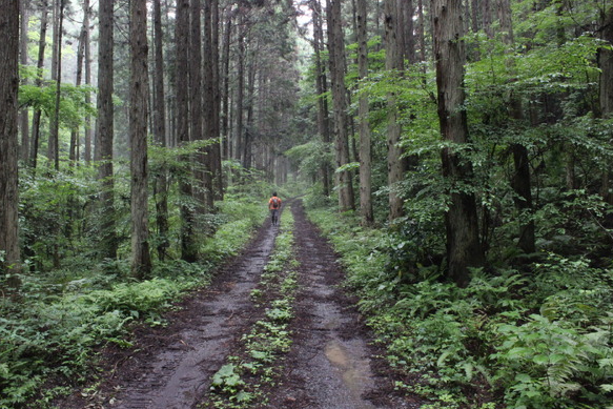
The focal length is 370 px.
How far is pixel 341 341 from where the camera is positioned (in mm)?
5362

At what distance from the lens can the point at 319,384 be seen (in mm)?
4098

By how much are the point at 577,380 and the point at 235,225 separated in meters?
15.2

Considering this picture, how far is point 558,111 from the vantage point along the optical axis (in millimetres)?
19482

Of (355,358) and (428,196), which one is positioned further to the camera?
(428,196)

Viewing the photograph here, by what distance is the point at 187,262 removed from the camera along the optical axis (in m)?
9.87

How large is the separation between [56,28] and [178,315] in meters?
23.4

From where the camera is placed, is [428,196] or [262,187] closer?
[428,196]

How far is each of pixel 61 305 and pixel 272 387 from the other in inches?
135

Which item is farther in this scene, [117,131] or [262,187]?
[117,131]

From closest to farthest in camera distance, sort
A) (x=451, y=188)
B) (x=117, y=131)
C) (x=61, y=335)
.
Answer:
(x=61, y=335), (x=451, y=188), (x=117, y=131)

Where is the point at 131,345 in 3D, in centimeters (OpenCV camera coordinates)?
(-239, 193, 505)

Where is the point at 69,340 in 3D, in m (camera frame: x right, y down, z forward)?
(-2.98, 1.71, 4.66)

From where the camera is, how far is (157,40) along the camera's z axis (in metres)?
13.9

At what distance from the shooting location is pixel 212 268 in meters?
10.0

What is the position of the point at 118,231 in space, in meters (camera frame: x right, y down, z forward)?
(-4.88, 0.71, 9.55)

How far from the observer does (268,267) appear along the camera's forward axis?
1012 centimetres

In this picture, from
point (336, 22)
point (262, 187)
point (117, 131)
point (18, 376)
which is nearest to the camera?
point (18, 376)

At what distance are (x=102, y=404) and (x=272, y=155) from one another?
4256cm

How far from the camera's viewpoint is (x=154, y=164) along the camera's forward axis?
945cm

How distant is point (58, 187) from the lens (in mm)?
9440

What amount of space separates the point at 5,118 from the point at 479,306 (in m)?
7.38

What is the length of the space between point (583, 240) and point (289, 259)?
742 cm
